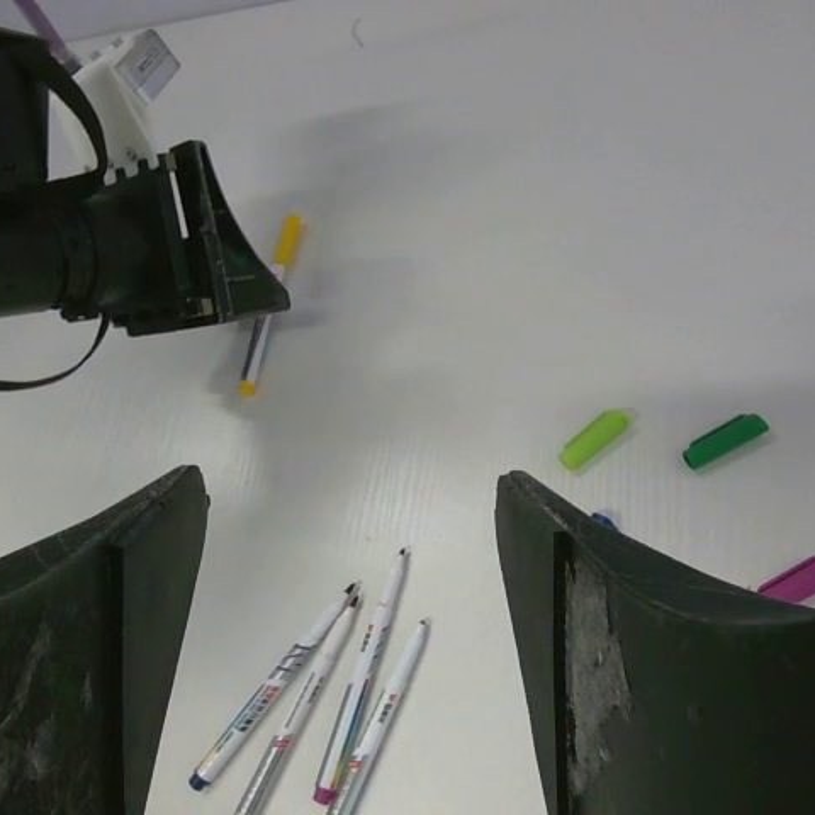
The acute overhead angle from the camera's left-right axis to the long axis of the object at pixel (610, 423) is 39°.
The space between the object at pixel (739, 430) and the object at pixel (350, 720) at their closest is 0.15 m.
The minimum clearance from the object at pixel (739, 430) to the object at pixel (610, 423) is 0.03 m.
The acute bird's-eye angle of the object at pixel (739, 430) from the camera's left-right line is 24°.
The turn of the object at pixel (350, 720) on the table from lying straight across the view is 72°.
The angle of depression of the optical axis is 63°.
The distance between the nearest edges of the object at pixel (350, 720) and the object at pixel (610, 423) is 0.10 m.
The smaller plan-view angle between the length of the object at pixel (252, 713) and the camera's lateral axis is 51°.
